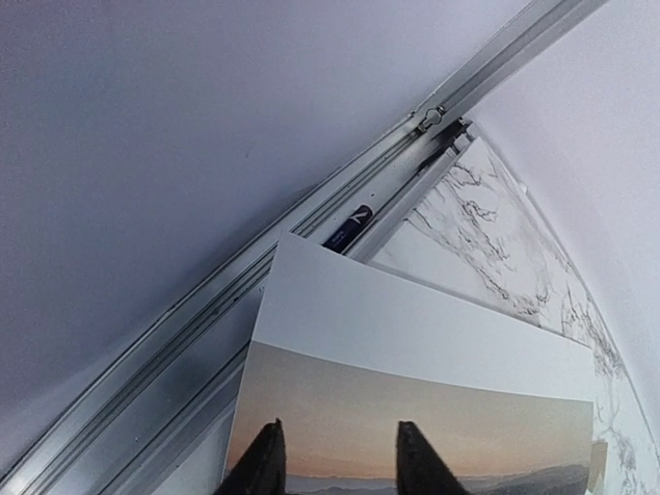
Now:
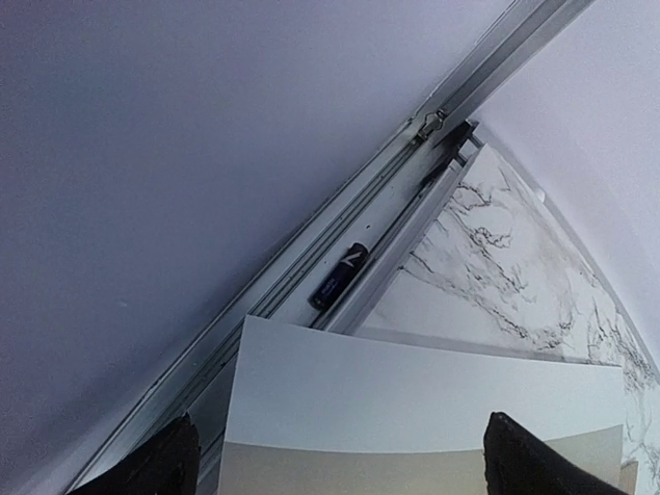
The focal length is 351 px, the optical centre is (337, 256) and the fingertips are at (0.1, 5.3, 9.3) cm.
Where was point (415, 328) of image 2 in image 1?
[415, 270]
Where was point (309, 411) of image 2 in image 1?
[325, 324]
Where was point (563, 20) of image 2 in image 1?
[554, 35]
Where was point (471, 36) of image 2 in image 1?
[473, 44]
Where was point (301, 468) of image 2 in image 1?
[315, 375]
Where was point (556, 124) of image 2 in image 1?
[540, 127]
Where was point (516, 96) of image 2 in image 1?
[507, 101]
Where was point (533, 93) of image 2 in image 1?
[523, 100]
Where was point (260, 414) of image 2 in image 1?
[282, 322]
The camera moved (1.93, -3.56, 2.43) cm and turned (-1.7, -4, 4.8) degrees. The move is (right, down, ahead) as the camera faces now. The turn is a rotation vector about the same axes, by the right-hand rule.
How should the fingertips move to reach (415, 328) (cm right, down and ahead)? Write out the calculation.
Match in image 1: (415, 270)
Lens distortion: small
With the camera's turn undone = (415, 270) rotated by (1.7, 4, -4.8) degrees = (442, 252)
Shift in y = 252 - 328 = -76 px
Pixels from centre = 252 - 256 = -4 px
Depth = (focal length * move down - pixels from centre * move ahead) / shift = (351 * (-3.56) - (-4) * 2.43) / (-76) = (-1249.56 - (-9.72)) / (-76) = -1239.84 / (-76) = 16.3 cm
Right of the camera = (x - centre x) * depth / focal length = (415 - 337) * 16.3 / 351 = 3.6 cm
Down from the camera = (y - centre y) * depth / focal length = (328 - 256) * 16.3 / 351 = 3.3 cm
Offset = (right, down, depth) - fingertips = (3.6, 3.3, 16.3) - (0.1, 5.3, 9.3) = (3.5, -2.0, 7.0) cm
Would the fingertips close on that exact spot? no
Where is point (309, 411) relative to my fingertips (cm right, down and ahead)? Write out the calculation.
Match in image 1: (325, 324)
Lens distortion: too large to triangulate
Depth by eye ≈ 13.0 cm
Right of the camera ≈ -1.1 cm
Down from the camera ≈ 6.2 cm
Offset = (right, down, depth) - fingertips = (-1.1, 6.2, 13.0) - (0.1, 5.3, 9.3) = (-1.2, 0.9, 3.7) cm
Would the fingertips close on that exact spot? no
